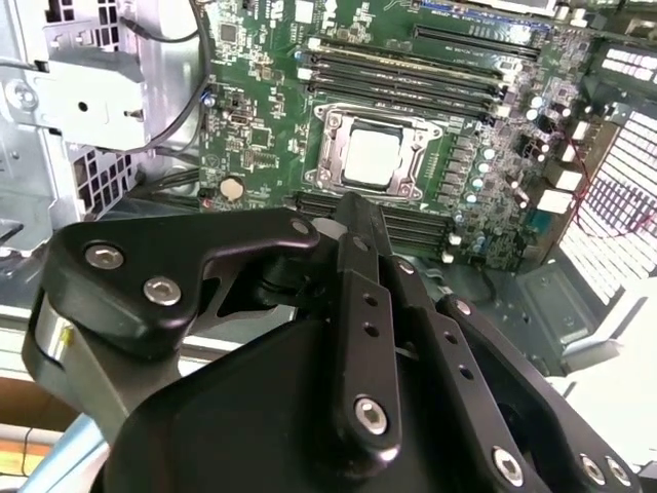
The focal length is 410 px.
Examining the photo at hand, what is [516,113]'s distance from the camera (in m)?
0.31

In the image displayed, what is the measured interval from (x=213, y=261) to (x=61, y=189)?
0.25m

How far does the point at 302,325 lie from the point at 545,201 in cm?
29.8

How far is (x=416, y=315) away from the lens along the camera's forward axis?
0.332ft

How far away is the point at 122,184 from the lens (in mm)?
353

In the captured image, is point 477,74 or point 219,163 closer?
point 477,74

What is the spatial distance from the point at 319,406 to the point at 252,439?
13 mm

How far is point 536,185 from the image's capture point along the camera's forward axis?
1.109 feet

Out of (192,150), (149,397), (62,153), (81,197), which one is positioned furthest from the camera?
(192,150)

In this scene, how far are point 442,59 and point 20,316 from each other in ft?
1.10

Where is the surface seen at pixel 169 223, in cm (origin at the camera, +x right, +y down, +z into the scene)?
(-3.5, -0.4, 9.1)

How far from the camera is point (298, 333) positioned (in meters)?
0.09

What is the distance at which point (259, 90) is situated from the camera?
0.32m

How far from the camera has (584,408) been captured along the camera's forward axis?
10.47 inches

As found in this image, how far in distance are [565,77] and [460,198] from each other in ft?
0.39

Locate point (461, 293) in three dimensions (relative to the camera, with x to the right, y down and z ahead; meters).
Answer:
(0.117, 0.044, 0.354)

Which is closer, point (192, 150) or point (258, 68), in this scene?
point (258, 68)

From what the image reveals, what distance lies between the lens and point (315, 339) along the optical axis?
0.09m

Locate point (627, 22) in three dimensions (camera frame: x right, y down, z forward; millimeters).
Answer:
(186, -137, 249)

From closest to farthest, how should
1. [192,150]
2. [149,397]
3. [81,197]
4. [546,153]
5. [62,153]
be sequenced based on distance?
1. [149,397]
2. [62,153]
3. [81,197]
4. [546,153]
5. [192,150]

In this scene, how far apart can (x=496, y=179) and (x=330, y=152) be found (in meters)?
0.14

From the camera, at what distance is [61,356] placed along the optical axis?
0.08m

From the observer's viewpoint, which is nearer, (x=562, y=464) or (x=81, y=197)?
(x=562, y=464)
